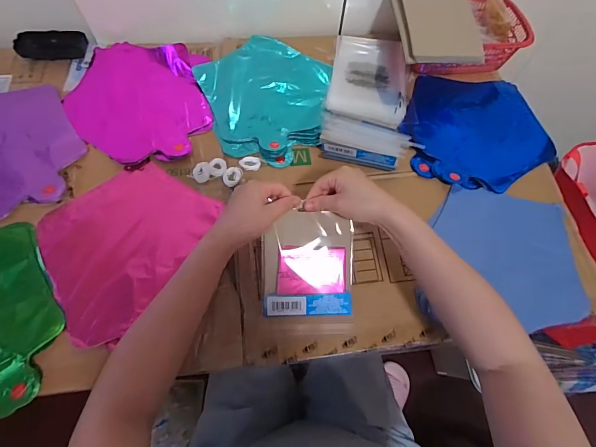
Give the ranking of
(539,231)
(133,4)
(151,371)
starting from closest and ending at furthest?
(151,371)
(539,231)
(133,4)

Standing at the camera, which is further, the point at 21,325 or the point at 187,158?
the point at 187,158

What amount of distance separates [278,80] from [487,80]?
399 millimetres

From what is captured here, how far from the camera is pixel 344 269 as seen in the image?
487 mm

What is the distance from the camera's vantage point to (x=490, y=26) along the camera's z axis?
635 millimetres

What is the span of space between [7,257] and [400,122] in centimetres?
59.9

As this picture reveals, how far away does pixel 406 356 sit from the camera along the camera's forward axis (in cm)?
120.0

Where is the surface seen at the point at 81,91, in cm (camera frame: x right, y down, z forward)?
(-36.1, -22.0, 61.4)

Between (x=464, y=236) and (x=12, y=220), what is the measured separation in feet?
2.147

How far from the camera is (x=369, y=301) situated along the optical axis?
497mm

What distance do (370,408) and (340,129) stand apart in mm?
433

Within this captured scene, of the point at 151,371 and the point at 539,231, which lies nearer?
the point at 151,371

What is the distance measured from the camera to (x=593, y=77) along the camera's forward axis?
43.83 inches

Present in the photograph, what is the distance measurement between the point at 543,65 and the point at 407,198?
104.0 centimetres

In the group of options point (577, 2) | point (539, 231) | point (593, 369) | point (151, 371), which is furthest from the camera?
point (577, 2)

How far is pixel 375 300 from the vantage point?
49.8 centimetres

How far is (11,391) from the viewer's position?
0.420 m

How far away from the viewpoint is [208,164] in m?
0.554

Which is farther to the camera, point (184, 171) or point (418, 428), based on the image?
point (418, 428)

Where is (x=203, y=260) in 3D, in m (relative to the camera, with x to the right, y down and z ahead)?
(-0.101, 0.040, 0.393)

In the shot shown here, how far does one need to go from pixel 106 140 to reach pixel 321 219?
0.361m

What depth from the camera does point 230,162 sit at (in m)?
0.558

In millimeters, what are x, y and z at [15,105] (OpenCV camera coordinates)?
(-456, -190, 596)
